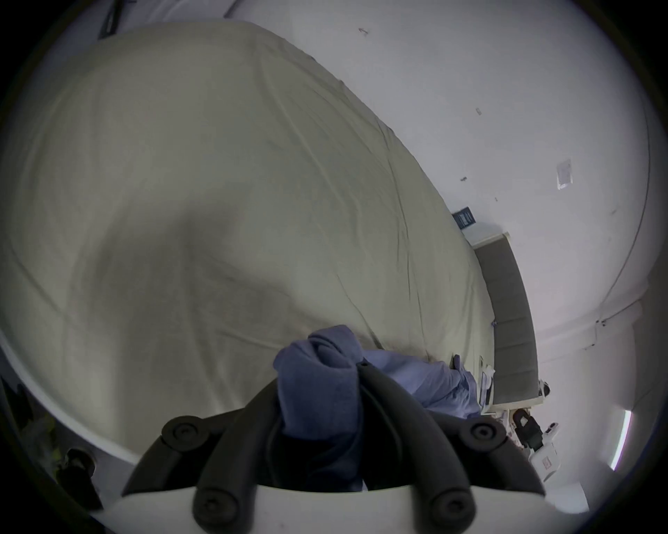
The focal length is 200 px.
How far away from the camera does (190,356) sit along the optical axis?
0.392 ft

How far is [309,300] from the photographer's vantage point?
0.218 meters

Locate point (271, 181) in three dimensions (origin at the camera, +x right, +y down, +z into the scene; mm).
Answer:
(-78, -107, 223)

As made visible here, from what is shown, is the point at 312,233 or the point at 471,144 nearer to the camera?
the point at 312,233

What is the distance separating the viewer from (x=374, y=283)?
31.3 centimetres

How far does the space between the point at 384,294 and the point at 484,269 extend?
134.3 cm

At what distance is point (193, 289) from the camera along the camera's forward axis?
137 millimetres

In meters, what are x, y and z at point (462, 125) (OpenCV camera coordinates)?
(0.667, -0.741, 0.706)

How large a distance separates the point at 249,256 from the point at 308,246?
0.079 meters

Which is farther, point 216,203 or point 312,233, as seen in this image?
point 312,233

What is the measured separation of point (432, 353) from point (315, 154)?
1.579 feet

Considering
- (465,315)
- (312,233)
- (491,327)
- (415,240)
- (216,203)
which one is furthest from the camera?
(491,327)

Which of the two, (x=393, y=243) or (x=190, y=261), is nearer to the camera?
(x=190, y=261)

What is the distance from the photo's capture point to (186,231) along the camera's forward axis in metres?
0.140

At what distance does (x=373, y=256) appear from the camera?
0.333 m

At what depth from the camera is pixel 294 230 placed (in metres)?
0.231

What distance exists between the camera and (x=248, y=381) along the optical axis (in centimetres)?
14.6

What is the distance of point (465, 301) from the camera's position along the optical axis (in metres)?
0.725

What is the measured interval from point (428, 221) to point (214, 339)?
726 mm

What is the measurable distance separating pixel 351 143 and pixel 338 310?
40.4cm

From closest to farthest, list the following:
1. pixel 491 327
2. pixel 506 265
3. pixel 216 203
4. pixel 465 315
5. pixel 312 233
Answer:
1. pixel 216 203
2. pixel 312 233
3. pixel 465 315
4. pixel 491 327
5. pixel 506 265

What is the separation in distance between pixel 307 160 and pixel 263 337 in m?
0.261

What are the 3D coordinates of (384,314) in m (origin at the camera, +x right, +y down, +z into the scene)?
(0.081, 0.076, 0.307)
